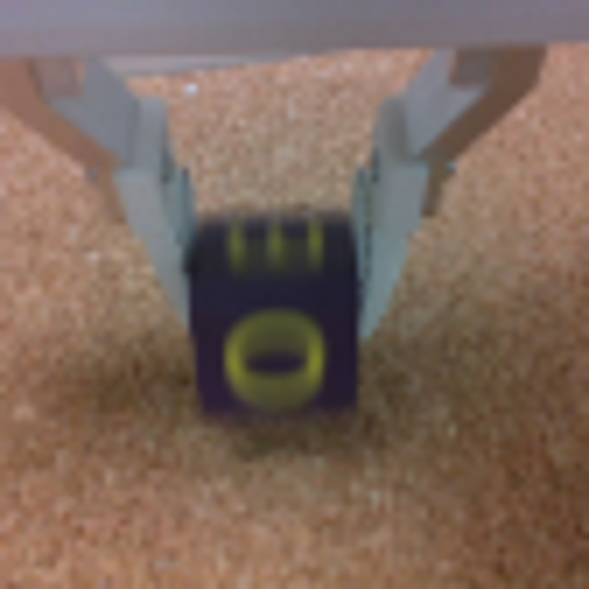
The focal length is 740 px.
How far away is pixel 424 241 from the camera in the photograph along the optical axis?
0.238m

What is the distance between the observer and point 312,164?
0.876ft

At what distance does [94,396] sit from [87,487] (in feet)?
0.090

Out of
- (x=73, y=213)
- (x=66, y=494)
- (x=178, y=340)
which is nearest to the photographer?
(x=66, y=494)

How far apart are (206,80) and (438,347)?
159mm

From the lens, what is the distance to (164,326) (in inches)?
8.68

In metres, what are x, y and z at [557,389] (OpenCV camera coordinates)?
(0.069, 0.025, 0.199)

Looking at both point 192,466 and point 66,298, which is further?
point 66,298

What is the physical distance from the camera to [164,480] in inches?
7.39

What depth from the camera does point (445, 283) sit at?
226 mm

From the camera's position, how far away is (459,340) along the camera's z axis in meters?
0.212

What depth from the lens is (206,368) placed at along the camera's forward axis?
16.2 centimetres

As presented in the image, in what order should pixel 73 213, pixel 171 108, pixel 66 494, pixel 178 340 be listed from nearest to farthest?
pixel 66 494 < pixel 178 340 < pixel 73 213 < pixel 171 108

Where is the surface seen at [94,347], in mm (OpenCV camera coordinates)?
(-61, 15, 217)

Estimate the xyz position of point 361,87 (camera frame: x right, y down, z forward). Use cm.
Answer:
(2.4, -8.3, 29.6)

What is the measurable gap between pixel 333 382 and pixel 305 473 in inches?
1.37

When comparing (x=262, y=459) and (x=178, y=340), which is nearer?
(x=262, y=459)

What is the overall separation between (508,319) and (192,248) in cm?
10.1

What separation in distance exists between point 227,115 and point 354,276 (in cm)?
15.1

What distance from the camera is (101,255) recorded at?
9.50 inches

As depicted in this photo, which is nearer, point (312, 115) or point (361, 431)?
point (361, 431)

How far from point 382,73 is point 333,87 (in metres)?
0.022

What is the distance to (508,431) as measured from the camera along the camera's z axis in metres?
0.192
